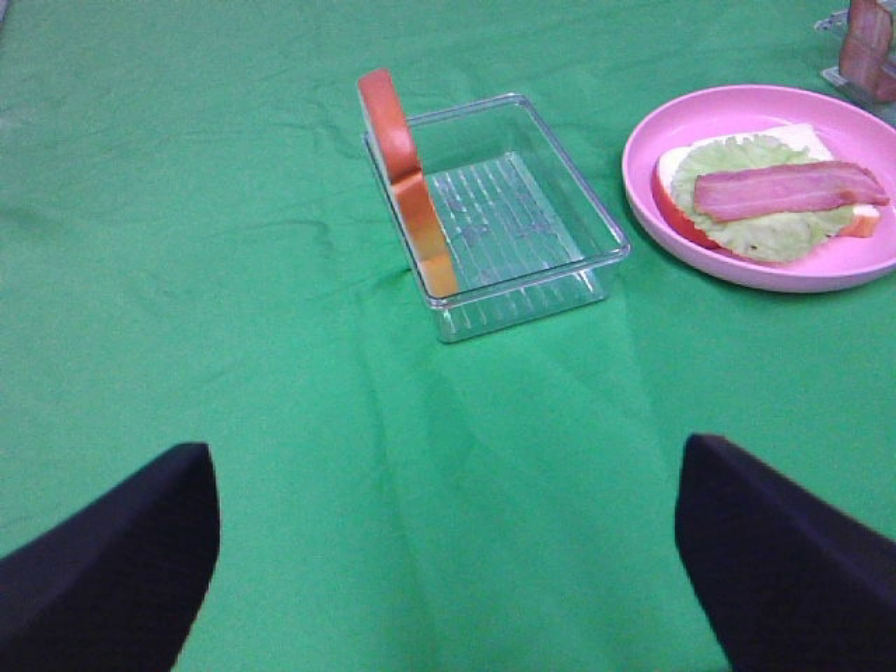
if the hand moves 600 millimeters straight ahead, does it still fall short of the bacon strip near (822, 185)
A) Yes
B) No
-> B)
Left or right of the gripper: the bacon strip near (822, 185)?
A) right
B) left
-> A)
